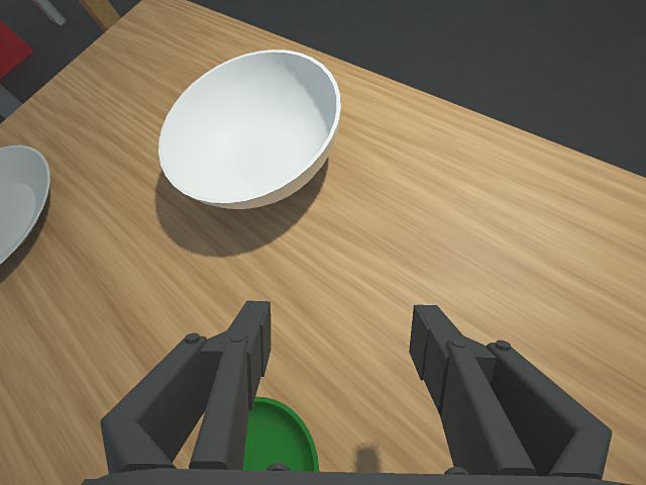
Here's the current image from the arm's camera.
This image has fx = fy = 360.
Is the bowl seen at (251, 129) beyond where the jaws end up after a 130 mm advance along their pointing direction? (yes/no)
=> yes
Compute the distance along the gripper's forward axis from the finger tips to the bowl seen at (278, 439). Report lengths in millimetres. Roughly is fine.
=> About 56 mm along the axis.
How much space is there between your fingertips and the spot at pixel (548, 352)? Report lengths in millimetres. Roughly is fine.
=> roughly 160 mm
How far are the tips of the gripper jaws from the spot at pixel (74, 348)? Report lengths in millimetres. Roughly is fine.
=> About 280 mm from the spot at pixel (74, 348).
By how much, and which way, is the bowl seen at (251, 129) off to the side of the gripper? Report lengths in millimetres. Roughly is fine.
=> Best guess: 81 mm left.
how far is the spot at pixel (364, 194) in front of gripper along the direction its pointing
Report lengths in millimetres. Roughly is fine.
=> Estimated 168 mm.
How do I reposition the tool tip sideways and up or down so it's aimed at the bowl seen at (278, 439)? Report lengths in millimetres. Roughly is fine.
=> That's 39 mm left and 115 mm down.
